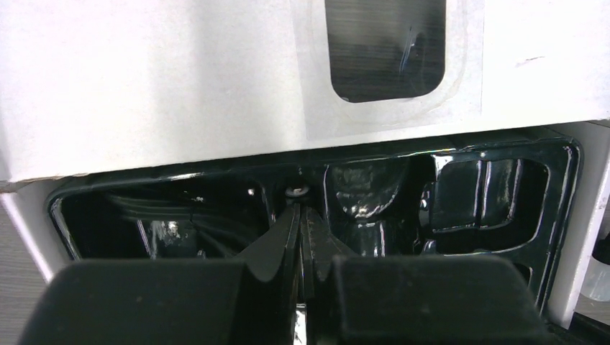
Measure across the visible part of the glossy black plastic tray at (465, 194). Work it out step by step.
Real span ~ 22.3 cm
Edges: (107, 172), (566, 220)
Apparent span = sqrt((566 - 107)**2 + (220 - 172)**2) = 462 px
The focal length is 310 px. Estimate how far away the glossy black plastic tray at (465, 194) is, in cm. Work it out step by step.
Depth = focal length * real span / apparent span = 310 * 22.3 / 462 = 15.0 cm
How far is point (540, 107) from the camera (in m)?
0.124
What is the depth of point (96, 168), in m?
0.129
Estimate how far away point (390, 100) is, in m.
0.125
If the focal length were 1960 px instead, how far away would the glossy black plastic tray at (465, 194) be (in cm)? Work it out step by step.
Depth = focal length * real span / apparent span = 1960 * 22.3 / 462 = 94.6 cm
